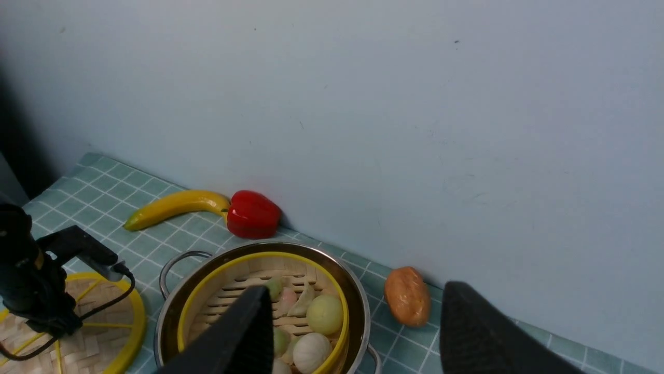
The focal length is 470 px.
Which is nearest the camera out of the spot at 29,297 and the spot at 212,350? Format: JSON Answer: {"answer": "spot at 212,350"}
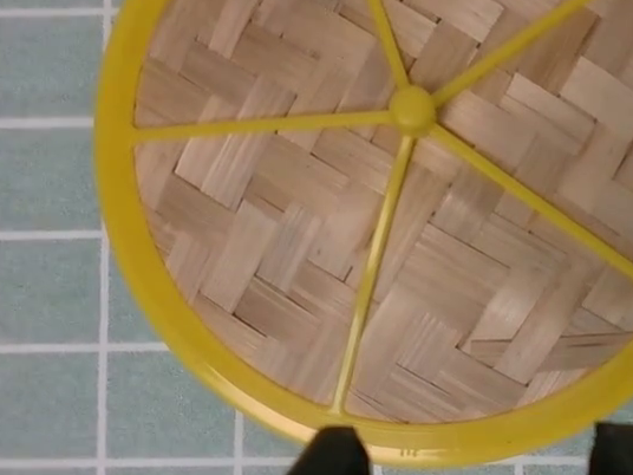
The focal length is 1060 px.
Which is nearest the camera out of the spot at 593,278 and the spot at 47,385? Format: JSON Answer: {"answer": "spot at 593,278"}
